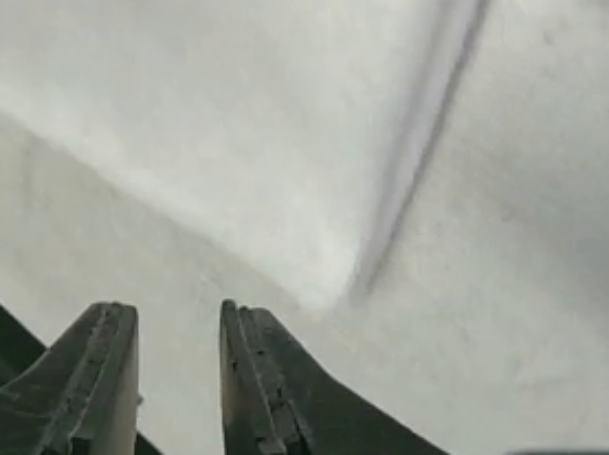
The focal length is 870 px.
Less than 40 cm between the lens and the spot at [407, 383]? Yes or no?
yes
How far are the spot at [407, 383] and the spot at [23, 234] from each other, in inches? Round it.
7 in
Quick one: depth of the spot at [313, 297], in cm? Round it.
30 cm
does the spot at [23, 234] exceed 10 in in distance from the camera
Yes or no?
yes
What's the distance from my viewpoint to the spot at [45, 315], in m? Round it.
0.40 m
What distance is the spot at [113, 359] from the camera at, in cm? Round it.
11 cm
